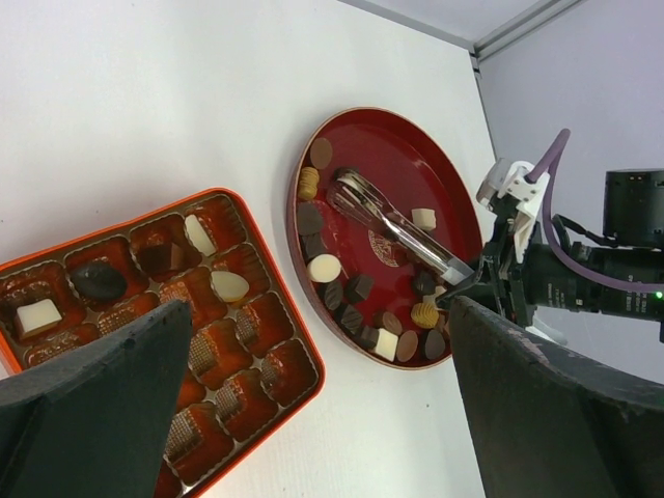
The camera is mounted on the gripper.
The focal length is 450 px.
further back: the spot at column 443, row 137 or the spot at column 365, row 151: the spot at column 443, row 137
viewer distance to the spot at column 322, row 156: 46.6cm
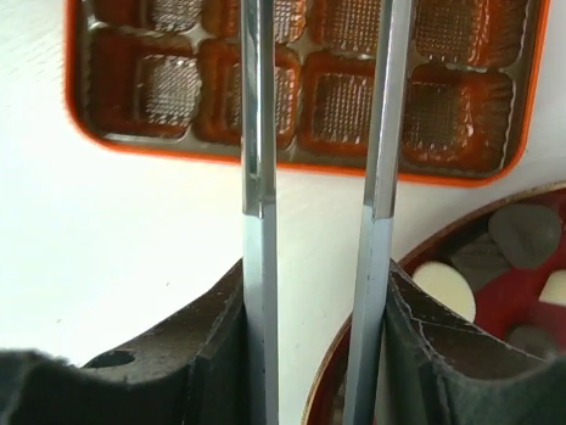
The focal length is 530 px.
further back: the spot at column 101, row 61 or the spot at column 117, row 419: the spot at column 101, row 61
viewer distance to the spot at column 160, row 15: 25.0cm
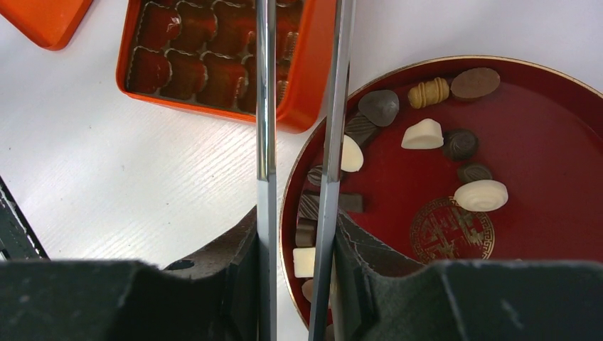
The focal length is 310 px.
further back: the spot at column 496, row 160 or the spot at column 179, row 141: the spot at column 179, row 141
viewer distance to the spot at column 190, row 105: 27.1cm
